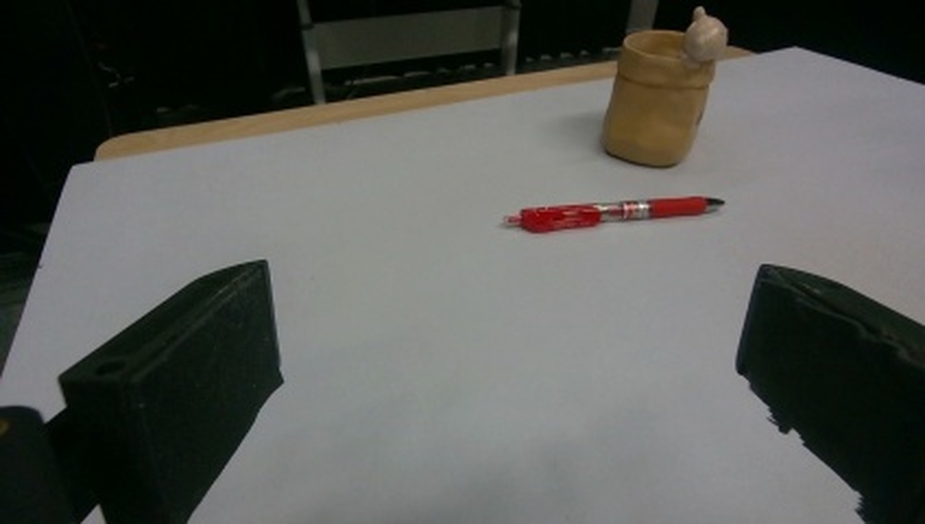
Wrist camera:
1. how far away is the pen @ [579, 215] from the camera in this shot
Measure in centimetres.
30cm
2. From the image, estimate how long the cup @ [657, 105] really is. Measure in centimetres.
10cm
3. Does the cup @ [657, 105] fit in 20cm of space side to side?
yes
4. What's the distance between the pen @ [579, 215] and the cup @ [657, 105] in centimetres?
11cm
